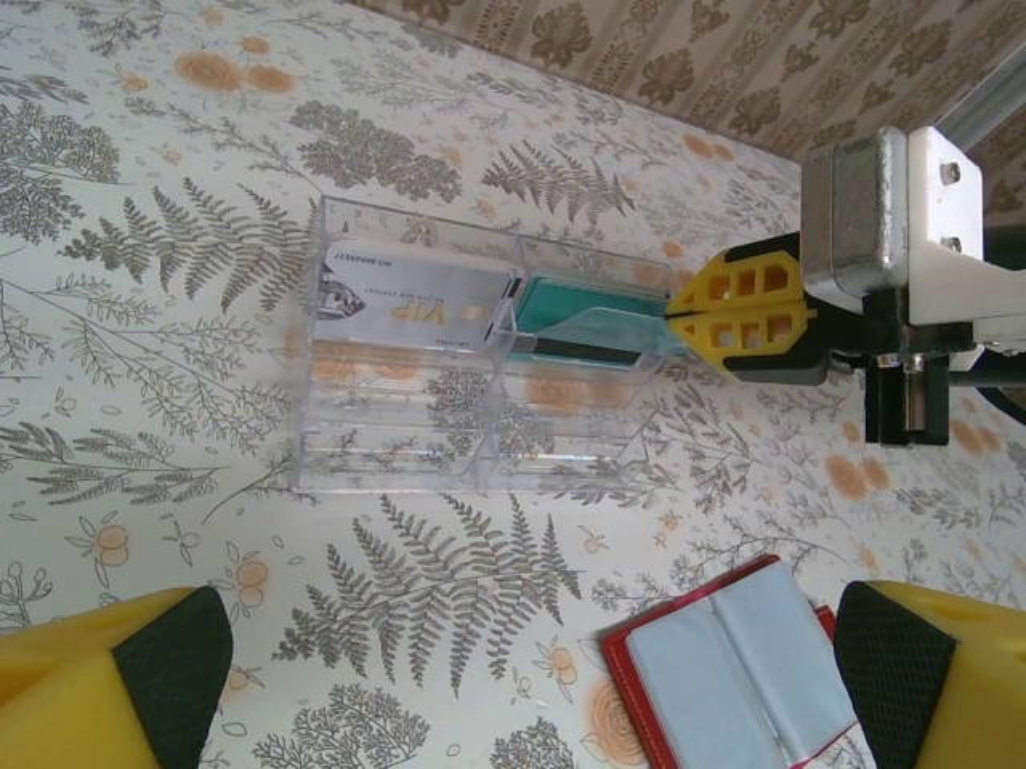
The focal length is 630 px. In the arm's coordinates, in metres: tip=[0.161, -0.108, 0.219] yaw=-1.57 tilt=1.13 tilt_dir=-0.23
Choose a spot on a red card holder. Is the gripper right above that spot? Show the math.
Red card holder: at (730, 673)
Going straight down, the gripper lands at: (298, 752)
Offset right in the image ≈ 0.219 m
Offset up in the image ≈ 0.044 m
Image right, in the arm's axes = (cos(yaw), sin(yaw)) = (cos(-1.57), sin(-1.57)) = (0.001, -1.000)
Image up, in the arm's axes = (-sin(yaw), cos(yaw)) = (1.000, 0.001)
Move = offset right · image right + offset up · image up = 0.219 · (0.001, -1.000) + 0.044 · (1.000, 0.001) = (0.044, -0.219) m
New position = tip + move = (0.161, -0.108) + (0.044, -0.219) = (0.205, -0.327) m
Length of the move = √(0.044² + (-0.219)²) = 0.223 m
Lined up (within 0.02 m)? 0.223 ≥ 0.02, so no
